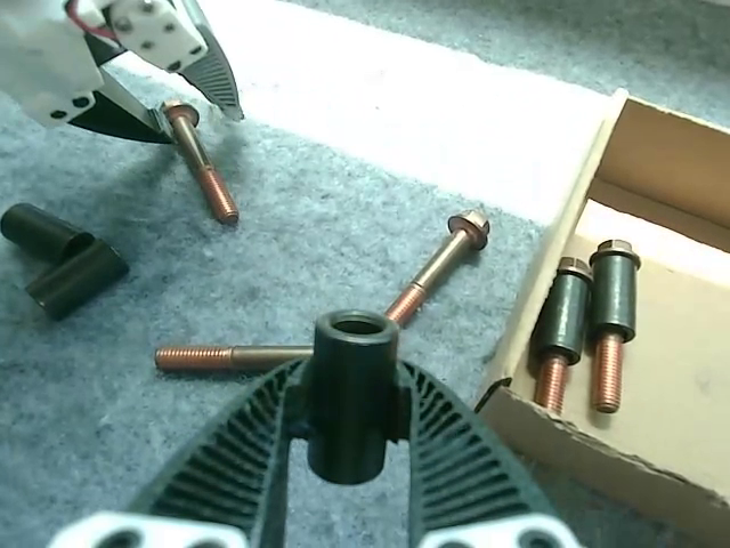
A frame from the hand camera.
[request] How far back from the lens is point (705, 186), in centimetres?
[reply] Approx. 24.2 centimetres.
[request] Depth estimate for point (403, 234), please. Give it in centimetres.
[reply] Approx. 24.1 centimetres.
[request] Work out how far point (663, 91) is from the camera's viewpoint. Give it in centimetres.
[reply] Approx. 30.9 centimetres.
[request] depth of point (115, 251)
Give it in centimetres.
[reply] Approx. 21.3 centimetres.
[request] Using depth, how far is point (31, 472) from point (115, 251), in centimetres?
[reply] Approx. 8.6 centimetres.
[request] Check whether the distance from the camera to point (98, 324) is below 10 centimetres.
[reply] No.
